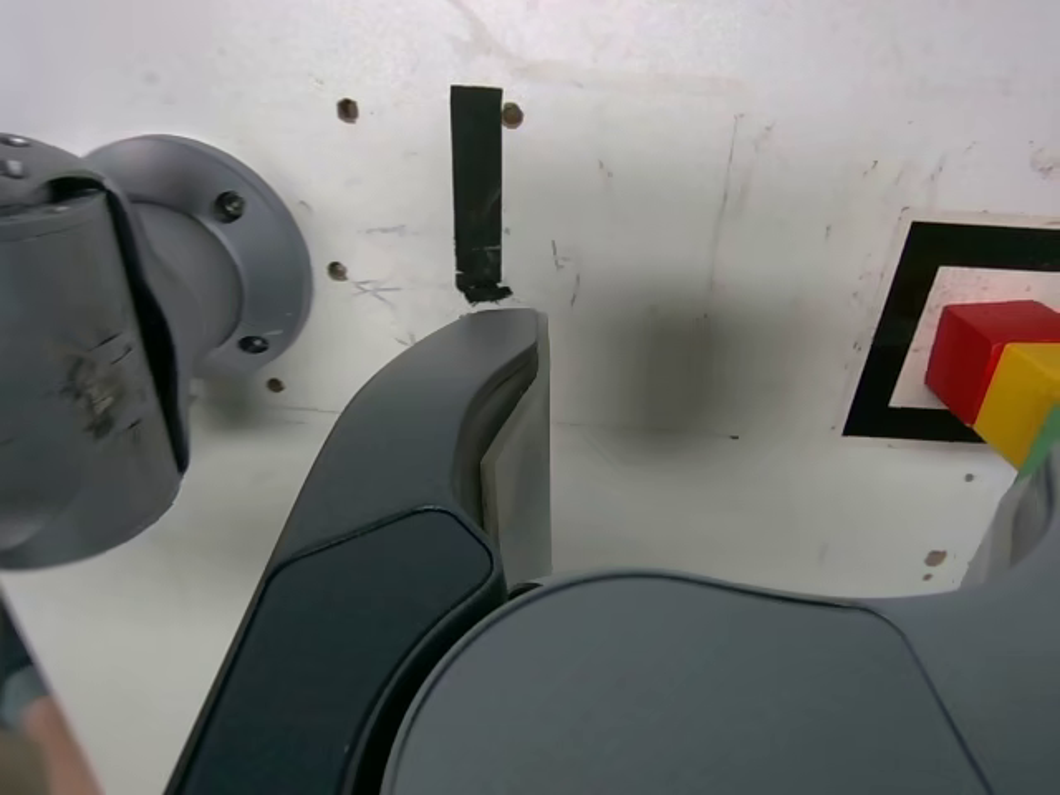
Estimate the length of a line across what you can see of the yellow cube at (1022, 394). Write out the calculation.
Physical size ≈ 4.5 cm
Endpoints: (1000, 451), (1044, 342)
Apparent size = √((1044 − 1000)² + (451 − 342)²) = 118 px
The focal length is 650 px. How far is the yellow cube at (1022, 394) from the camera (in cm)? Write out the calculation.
Depth = focal length × physical size ÷ apparent size = 650 × 4.5 ÷ 118 = 24.8 cm
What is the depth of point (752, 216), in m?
0.264
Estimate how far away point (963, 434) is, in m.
0.310
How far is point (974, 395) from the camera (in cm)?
26.7
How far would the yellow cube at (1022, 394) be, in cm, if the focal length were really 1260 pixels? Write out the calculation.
Depth = focal length × physical size ÷ apparent size = 1260 × 4.5 ÷ 118 = 48.1 cm
